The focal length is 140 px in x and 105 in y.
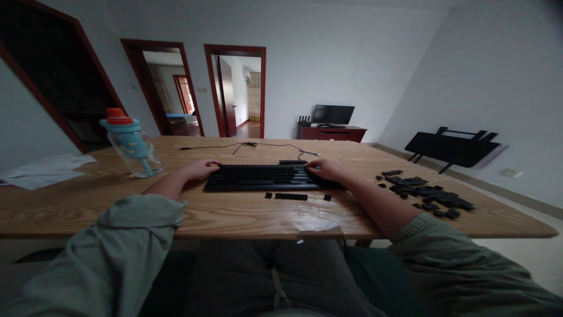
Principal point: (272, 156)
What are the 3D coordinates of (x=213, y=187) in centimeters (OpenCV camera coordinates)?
(-16.0, 11.0, 36.8)

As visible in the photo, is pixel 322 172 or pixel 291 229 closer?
pixel 291 229

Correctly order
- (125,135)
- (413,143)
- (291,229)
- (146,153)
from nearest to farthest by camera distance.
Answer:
(291,229), (125,135), (146,153), (413,143)

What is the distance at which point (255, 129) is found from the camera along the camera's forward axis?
6.108 meters

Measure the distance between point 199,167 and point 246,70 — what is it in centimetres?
548.0

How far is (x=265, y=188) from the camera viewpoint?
0.376 m

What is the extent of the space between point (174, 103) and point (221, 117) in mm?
4796

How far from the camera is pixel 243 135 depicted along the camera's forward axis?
16.389ft

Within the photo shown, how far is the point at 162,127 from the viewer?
9.176ft

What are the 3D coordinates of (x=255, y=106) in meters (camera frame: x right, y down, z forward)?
(-0.790, -3.027, 6.263)

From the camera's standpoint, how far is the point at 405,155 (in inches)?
92.00

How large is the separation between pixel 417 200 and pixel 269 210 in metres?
0.389

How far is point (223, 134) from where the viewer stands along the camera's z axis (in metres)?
2.912

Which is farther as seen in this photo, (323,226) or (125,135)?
(125,135)

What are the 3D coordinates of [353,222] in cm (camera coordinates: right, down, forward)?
(16.8, 18.0, 28.2)

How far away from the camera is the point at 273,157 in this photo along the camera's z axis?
0.600 meters

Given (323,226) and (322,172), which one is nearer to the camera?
(323,226)

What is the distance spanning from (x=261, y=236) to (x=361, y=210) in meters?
0.238

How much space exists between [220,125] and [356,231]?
2908mm

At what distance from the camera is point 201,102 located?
2.362 meters

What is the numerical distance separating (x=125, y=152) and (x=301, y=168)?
1.665 ft

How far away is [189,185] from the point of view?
0.375 metres

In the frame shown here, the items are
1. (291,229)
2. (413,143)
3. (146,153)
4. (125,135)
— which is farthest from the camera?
(413,143)
